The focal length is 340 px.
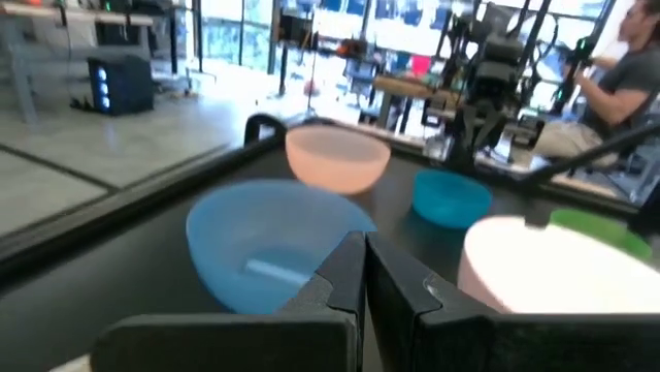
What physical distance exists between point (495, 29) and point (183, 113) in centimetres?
320.4

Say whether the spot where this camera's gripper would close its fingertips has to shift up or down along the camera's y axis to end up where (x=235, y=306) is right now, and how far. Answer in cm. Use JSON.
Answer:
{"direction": "down", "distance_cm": 7.1}

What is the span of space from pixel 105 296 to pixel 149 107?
3287mm

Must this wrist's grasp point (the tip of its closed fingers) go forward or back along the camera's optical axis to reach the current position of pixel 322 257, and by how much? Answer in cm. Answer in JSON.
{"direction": "forward", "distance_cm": 25.9}

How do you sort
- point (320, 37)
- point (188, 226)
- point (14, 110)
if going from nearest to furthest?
point (188, 226)
point (14, 110)
point (320, 37)

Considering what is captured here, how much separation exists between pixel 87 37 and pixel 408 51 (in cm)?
301.8

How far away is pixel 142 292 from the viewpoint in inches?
11.43

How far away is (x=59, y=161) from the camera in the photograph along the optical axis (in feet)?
6.560

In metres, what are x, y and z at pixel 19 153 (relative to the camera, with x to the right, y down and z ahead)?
(-1.915, -0.214, 2.014)

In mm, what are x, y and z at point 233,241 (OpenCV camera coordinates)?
(-104, 55, 347)

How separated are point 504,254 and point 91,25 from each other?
373.0cm

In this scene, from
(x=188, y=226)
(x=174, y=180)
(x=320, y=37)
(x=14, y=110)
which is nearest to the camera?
(x=188, y=226)

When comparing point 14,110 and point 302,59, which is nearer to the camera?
point 14,110

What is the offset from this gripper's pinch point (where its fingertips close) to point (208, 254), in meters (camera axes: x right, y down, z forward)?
(-0.125, 0.042, 0.197)

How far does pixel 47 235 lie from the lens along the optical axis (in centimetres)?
31.6

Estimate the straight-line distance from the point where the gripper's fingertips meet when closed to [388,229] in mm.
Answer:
348

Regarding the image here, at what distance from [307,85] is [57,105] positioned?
7.760 feet

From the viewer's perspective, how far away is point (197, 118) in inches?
122.58

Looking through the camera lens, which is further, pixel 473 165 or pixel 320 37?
pixel 320 37

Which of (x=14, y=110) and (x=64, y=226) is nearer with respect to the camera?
(x=64, y=226)

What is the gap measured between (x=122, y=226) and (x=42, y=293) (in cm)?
10.4

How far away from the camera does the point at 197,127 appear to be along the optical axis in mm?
2885

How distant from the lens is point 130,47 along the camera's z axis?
317.2 centimetres

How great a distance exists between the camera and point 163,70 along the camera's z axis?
12.178 feet

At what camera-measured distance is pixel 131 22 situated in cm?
289.5

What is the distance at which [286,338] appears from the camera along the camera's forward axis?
0.036 m

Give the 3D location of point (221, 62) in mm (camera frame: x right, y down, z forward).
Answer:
(-1421, -1597, 4216)
